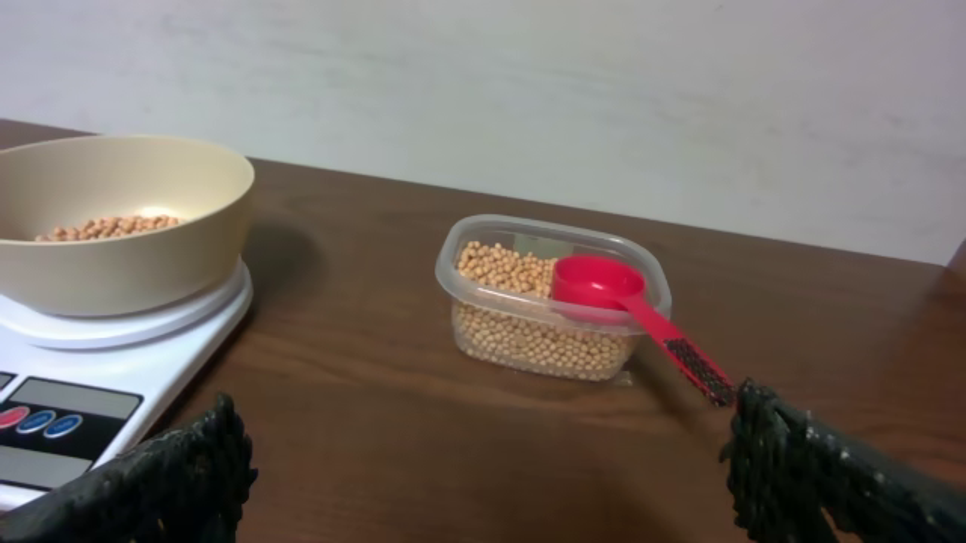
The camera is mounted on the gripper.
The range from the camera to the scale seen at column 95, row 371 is twenty-eight centimetres.
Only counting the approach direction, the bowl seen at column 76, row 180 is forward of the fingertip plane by twenty-seven centimetres.
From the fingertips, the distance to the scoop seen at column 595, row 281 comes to twenty-eight centimetres.
